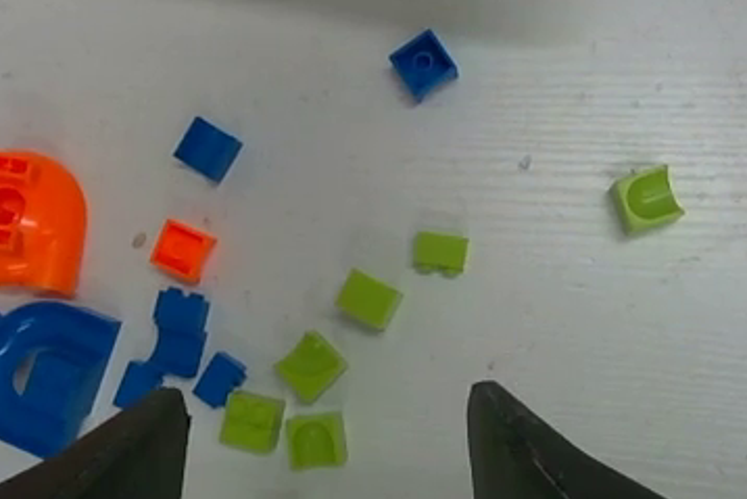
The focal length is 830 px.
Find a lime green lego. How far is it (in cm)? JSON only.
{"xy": [311, 364], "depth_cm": 25.8}
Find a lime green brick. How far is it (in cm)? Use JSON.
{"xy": [366, 299], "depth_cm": 24.9}
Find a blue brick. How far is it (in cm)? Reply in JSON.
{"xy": [209, 149], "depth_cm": 26.9}
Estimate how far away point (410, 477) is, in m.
0.260
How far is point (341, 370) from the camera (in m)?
0.257
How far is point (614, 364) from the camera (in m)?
0.251
